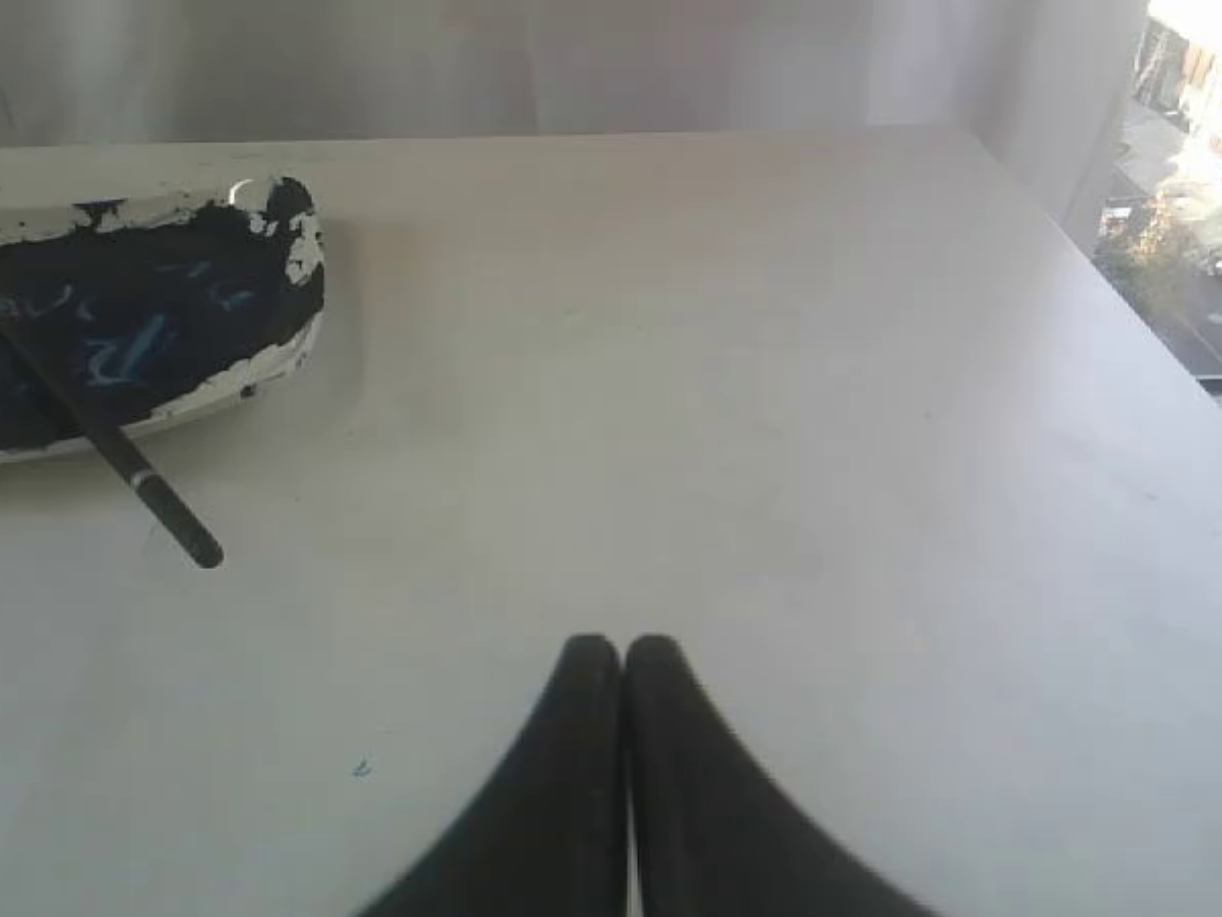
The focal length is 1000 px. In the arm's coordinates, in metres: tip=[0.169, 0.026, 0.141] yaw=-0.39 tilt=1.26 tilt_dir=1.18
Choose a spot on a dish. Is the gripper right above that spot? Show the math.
Dish: pixel (257, 375)
Going straight down, the gripper lands: below the picture
Gap right in the picture ≈ -0.141 m
Gap up in the picture ≈ 0.278 m
Picture right, in the arm's axes = (cos(yaw), sin(yaw)) = (cos(-0.39), sin(-0.39)) = (0.925, -0.380)
Picture up, in the arm's axes = (-sin(yaw), cos(yaw)) = (0.380, 0.925)
Move = gap right × picture right + gap up × picture up = -0.141 × (0.925, -0.380) + 0.278 × (0.380, 0.925) = (-0.025, 0.311) m
Target = tip + move = (0.169, 0.026) + (-0.025, 0.311) = (0.144, 0.337) m
Distance to move = √((-0.025)² + 0.311²) = 0.312 m
Lined up (within 0.02 m)? 0.312 ≥ 0.02, so no
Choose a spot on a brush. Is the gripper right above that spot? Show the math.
Brush: pixel (108, 435)
Going straight down, the gripper lands: below the picture
Gap right in the picture ≈ -0.190 m
Gap up in the picture ≈ 0.242 m
Picture right, in the arm's axes = (cos(yaw), sin(yaw)) = (cos(-0.39), sin(-0.39)) = (0.925, -0.380)
Picture up, in the arm's axes = (-sin(yaw), cos(yaw)) = (0.380, 0.925)
Move = gap right × picture right + gap up × picture up = -0.190 × (0.925, -0.380) + 0.242 × (0.380, 0.925) = (-0.084, 0.296) m
Target = tip + move = (0.169, 0.026) + (-0.084, 0.296) = (0.085, 0.322) m
Distance to move = √((-0.084)² + 0.296²) = 0.308 m
Lined up (within 0.02 m)? 0.308 ≥ 0.02, so no
